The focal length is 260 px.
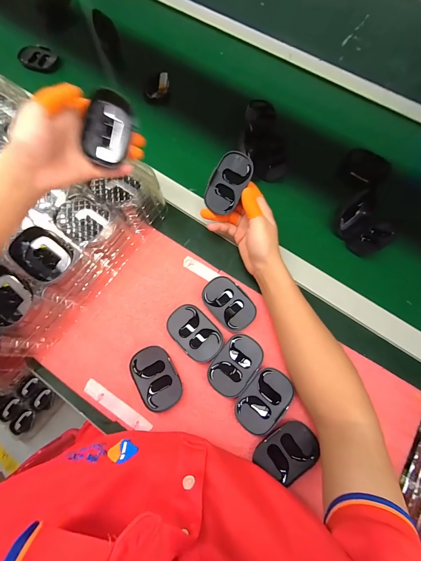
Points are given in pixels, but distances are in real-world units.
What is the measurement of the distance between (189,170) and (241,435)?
56.5 centimetres

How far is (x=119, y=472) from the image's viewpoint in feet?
0.725

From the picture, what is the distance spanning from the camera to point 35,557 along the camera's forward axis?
13.9cm

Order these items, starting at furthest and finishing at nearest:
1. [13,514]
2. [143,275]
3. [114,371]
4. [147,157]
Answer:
[147,157], [143,275], [114,371], [13,514]

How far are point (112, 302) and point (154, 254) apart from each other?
0.104 meters

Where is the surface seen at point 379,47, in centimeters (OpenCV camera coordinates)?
(40.1, -55.5, 61.9)

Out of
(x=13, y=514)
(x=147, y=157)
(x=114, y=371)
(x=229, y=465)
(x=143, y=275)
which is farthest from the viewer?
(x=147, y=157)

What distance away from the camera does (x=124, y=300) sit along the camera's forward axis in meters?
0.418

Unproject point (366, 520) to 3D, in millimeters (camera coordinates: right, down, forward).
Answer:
(130, 200, 216)

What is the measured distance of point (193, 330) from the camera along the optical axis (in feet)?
1.281

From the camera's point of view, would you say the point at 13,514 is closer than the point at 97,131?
Yes

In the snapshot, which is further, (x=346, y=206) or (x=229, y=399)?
(x=346, y=206)

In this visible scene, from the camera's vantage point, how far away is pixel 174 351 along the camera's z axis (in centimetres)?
39.4

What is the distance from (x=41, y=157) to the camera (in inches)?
11.42

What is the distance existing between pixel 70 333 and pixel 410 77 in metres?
0.888

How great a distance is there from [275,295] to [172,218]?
234mm

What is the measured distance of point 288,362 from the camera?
1.173 ft

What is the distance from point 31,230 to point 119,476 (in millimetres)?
324

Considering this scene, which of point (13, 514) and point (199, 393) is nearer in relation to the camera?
point (13, 514)

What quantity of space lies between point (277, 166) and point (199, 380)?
0.408m

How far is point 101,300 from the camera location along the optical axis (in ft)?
1.367

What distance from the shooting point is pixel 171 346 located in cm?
39.6

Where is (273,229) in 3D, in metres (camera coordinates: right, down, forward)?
(0.086, -0.070, 0.356)
